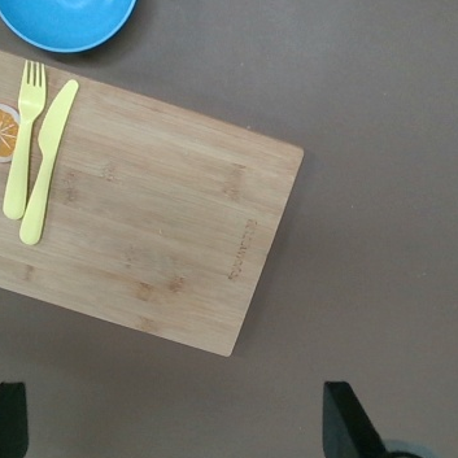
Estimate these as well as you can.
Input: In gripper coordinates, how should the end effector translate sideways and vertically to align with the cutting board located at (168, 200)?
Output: The sideways and vertical offset from the gripper's axis to the cutting board located at (168, 200) is 3.1 cm to the left and 3.4 cm up.
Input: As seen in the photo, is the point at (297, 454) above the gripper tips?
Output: No.
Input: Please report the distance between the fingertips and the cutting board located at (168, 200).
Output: Right now, the cutting board located at (168, 200) is 35.3 cm from the gripper tips.
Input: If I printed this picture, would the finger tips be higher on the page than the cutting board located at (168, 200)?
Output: No.
